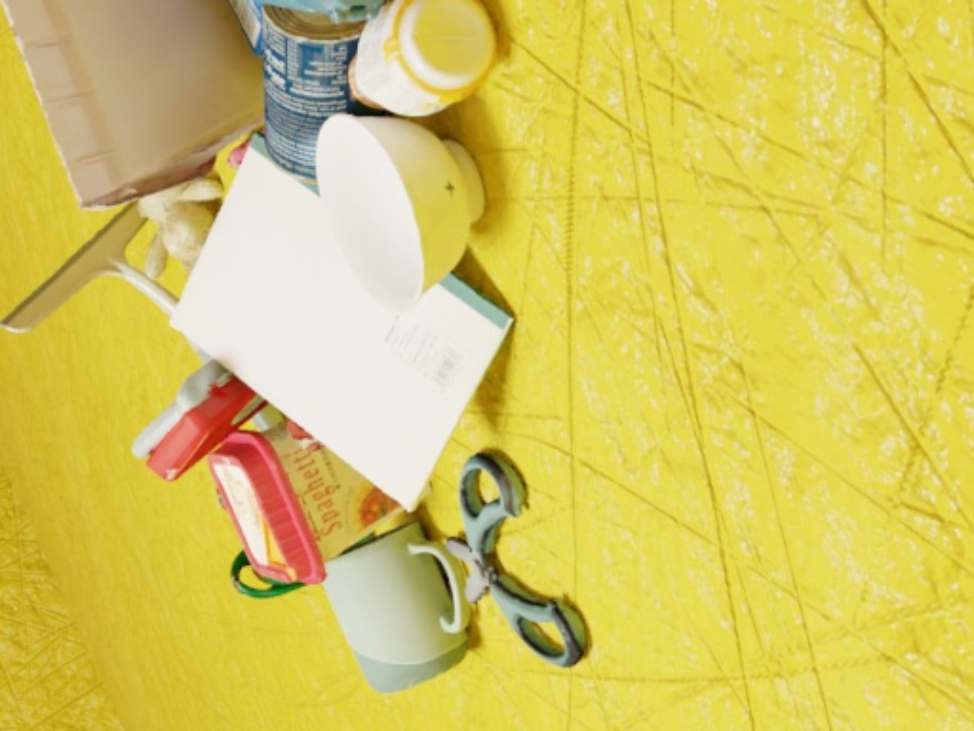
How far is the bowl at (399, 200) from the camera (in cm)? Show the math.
Edges: (399, 118), (399, 308)
Real span ≈ 10.8 cm
Span in the image = 308 - 118 = 190 px
Focal length ≈ 1750 px
Depth = focal length · real span / span in the image = 1750 · 10.8 / 190 = 99.5 cm
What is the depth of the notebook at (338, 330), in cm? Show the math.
Edges: (204, 244), (464, 414)
Real span ≈ 19.2 cm
Span in the image = √((464 - 204)² + (414 - 244)²) = 311 px
Depth = focal length · real span / span in the image = 1750 · 19.2 / 311 = 108.0 cm
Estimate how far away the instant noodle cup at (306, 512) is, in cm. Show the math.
Edges: (223, 440), (324, 577)
Real span ≈ 12.1 cm
Span in the image = √((324 - 223)² + (577 - 440)²) = 170 px
Depth = focal length · real span / span in the image = 1750 · 12.1 / 170 = 124.6 cm
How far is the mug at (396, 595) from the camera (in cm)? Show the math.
Edges: (366, 541), (434, 677)
Real span ≈ 11.0 cm
Span in the image = √((434 - 366)² + (677 - 541)²) = 152 px
Depth = focal length · real span / span in the image = 1750 · 11.0 / 152 = 126.6 cm
